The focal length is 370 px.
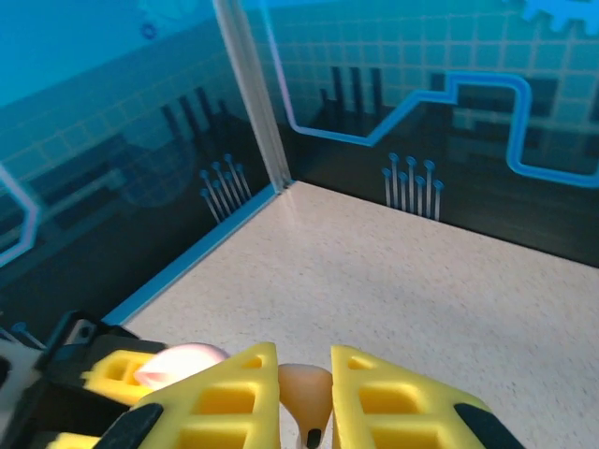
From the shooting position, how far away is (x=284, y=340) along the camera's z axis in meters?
0.604

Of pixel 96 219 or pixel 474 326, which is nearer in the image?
pixel 474 326

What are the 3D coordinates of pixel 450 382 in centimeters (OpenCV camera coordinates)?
(20.4, 21.0, 49.6)

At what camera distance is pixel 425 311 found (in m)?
0.586

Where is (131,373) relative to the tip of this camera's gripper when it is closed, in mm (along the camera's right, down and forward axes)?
(-80, 33, 75)

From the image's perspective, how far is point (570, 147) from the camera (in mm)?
505

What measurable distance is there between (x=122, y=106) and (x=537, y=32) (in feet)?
2.151

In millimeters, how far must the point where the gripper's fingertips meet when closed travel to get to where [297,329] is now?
539

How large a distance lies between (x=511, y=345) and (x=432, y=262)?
0.622ft

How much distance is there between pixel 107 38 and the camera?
611 millimetres

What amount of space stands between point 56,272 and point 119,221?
5.55 inches

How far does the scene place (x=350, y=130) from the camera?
2.475ft

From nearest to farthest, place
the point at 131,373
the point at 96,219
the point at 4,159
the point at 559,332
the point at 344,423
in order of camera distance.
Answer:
the point at 344,423
the point at 131,373
the point at 559,332
the point at 4,159
the point at 96,219

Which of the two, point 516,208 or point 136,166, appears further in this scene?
point 136,166

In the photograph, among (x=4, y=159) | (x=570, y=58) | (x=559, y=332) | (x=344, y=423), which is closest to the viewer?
(x=344, y=423)

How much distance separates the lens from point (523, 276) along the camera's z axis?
596mm

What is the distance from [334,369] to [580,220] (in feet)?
2.093

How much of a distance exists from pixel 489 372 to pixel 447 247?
0.247 metres

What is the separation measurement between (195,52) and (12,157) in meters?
0.377

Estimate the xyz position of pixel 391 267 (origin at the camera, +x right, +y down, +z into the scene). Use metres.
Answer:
(0.166, 0.073, 0.671)

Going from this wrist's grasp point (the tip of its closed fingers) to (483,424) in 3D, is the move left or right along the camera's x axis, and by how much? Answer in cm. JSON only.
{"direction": "right", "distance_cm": 2.7}

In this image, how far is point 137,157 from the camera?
2.325ft

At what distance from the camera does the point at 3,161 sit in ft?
1.826

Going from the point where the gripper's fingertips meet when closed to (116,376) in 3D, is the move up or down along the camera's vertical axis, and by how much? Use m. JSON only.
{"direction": "down", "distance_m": 0.035}

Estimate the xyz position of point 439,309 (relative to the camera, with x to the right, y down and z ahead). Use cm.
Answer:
(22.2, 13.0, 58.5)

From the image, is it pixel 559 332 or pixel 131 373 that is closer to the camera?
pixel 131 373

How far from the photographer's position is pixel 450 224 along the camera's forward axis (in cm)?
72.4
